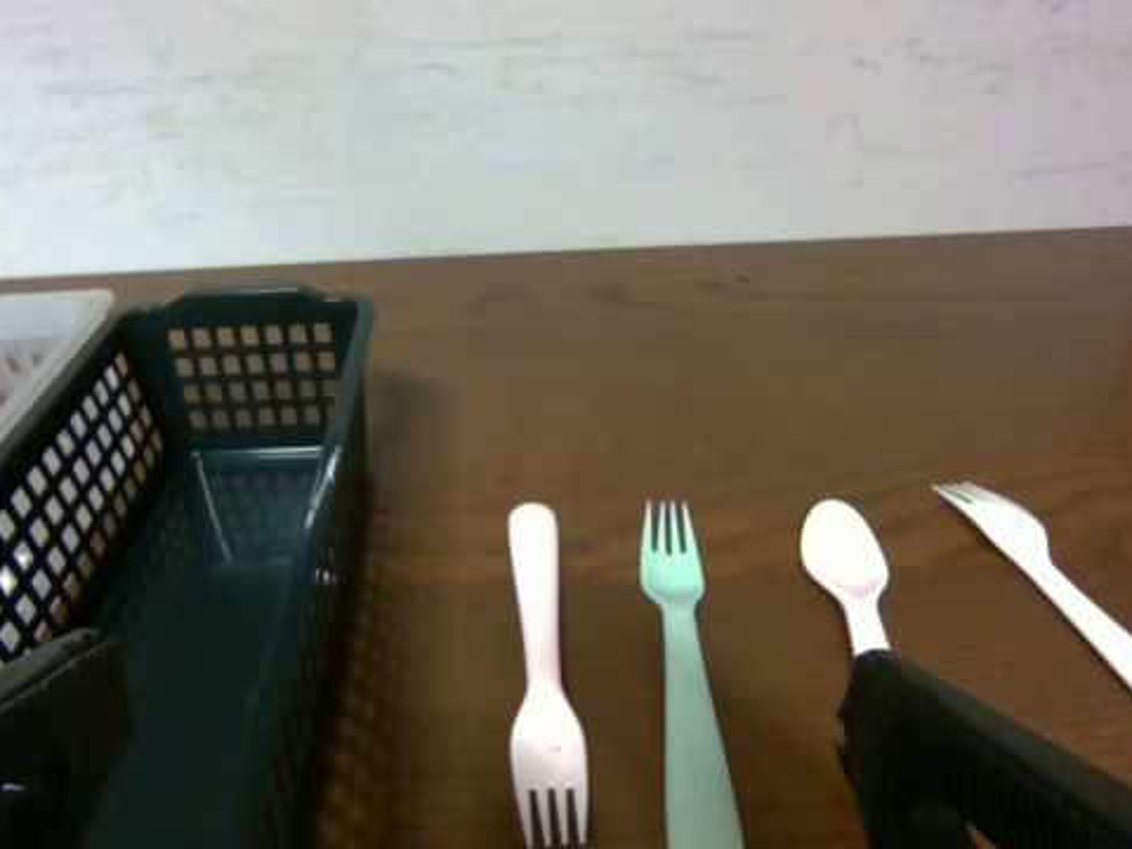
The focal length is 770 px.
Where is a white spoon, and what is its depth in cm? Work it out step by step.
Location: (840, 545)
Endpoints: (815, 508), (884, 629)
Size in the image = sqrt((884 - 815)**2 + (629 - 508)**2) = 139 px
True size ~ 5.9 cm
Distance from the camera = focal length * true size / size in the image = 770 * 5.9 / 139 = 32.7 cm
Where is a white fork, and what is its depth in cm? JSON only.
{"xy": [550, 777], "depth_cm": 24.9}
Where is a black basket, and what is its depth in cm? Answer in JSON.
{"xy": [159, 520], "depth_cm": 36.9}
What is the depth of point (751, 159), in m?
0.57
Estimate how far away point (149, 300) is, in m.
0.57
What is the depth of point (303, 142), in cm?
54.2
